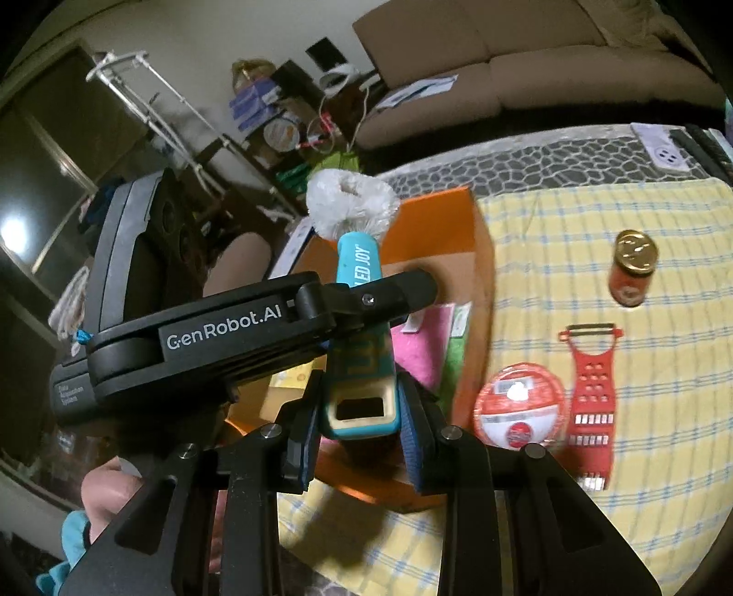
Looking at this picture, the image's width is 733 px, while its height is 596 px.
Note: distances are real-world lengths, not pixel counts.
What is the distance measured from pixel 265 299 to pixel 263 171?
4.396 ft

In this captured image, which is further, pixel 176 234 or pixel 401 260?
pixel 401 260

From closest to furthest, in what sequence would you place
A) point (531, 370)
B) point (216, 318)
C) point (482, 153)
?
point (216, 318) → point (531, 370) → point (482, 153)

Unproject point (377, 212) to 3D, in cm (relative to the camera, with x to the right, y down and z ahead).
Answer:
(1.3, -6.6, 19.8)

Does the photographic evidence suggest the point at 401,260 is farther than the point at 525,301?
Yes

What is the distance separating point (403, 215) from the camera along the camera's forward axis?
328mm

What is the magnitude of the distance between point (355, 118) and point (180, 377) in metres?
1.244

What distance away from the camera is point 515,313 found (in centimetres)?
25.6

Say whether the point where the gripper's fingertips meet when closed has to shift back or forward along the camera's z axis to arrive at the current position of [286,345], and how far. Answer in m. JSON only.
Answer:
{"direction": "back", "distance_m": 0.051}

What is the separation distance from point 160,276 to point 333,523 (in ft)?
0.928

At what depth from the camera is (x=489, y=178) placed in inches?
15.56

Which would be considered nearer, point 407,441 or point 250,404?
point 407,441

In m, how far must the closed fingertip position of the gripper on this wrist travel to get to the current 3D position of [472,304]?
0.108

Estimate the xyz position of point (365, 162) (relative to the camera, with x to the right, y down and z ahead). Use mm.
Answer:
(27, -645, 1168)

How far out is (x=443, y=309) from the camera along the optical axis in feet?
0.977

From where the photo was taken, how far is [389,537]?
195 millimetres

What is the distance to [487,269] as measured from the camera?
25.3 cm

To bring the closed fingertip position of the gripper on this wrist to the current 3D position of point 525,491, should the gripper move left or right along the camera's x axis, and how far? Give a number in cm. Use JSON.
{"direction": "right", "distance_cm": 4.3}

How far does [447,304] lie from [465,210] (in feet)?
0.351

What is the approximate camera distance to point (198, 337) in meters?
0.065

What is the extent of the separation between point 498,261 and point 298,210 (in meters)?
1.223

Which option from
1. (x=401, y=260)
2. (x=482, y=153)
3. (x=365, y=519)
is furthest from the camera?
(x=482, y=153)

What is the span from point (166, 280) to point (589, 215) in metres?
0.409

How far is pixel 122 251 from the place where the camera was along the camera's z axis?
8.0 cm

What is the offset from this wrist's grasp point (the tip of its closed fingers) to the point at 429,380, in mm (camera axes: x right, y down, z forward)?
(67, 38, 133)

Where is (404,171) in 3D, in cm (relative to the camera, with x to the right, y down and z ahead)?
(9.7, -28.6, 55.6)

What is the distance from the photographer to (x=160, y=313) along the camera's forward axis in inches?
2.49
